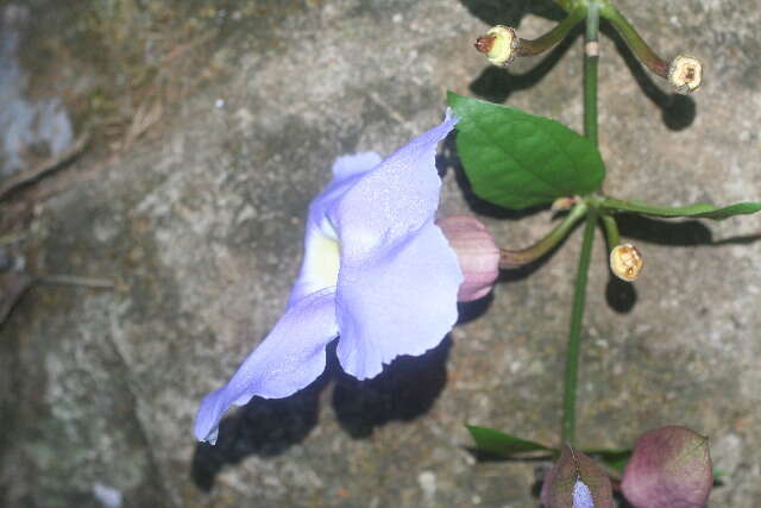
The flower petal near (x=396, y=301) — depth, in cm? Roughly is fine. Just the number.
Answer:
21
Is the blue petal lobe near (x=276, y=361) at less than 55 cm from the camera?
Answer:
yes
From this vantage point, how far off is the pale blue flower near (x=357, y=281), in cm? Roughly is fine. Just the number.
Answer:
22
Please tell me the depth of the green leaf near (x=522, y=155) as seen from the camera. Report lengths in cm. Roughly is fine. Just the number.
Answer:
25
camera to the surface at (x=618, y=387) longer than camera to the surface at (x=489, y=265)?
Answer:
yes
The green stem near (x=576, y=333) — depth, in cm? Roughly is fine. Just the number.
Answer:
26
